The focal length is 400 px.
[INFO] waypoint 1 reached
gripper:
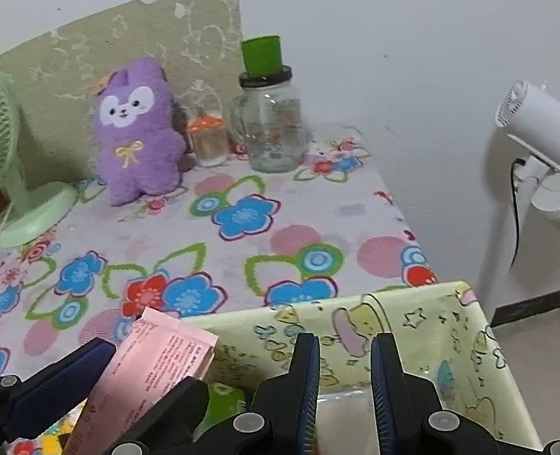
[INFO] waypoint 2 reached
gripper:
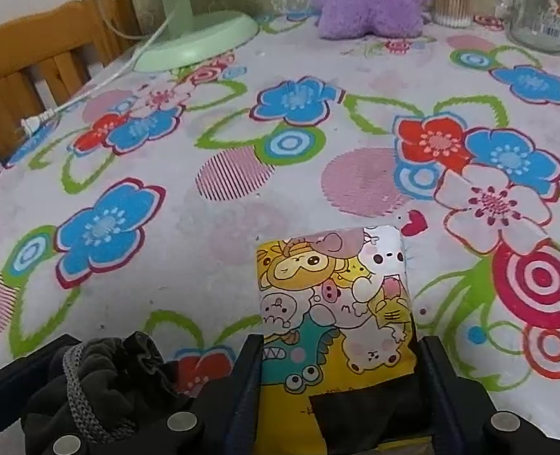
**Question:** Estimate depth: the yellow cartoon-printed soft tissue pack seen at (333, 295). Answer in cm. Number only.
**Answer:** 11.8

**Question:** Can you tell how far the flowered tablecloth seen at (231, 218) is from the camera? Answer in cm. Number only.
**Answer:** 23.1

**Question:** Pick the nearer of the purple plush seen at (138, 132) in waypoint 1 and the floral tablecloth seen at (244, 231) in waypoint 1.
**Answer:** floral tablecloth

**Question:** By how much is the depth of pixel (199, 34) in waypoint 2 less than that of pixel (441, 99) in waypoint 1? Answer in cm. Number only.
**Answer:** 21.6

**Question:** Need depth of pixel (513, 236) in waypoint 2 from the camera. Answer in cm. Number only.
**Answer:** 18.5

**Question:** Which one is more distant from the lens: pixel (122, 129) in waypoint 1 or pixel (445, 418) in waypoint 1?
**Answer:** pixel (122, 129) in waypoint 1

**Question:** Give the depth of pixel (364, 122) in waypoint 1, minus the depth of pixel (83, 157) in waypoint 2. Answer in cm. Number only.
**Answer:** 35.9

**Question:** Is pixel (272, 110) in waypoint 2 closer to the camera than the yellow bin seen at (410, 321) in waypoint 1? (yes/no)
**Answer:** No.

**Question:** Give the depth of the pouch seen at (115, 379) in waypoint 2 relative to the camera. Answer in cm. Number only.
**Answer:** 10.9

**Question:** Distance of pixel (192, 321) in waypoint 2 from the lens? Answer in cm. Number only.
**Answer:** 18.6

